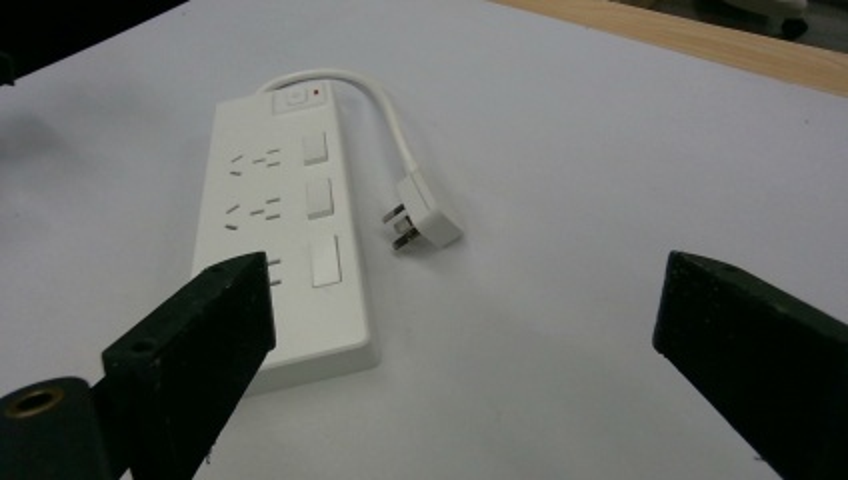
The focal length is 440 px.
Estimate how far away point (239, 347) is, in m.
0.081
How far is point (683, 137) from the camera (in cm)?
27.7
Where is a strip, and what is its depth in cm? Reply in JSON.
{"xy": [285, 235], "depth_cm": 22.6}
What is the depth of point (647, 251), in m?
0.229
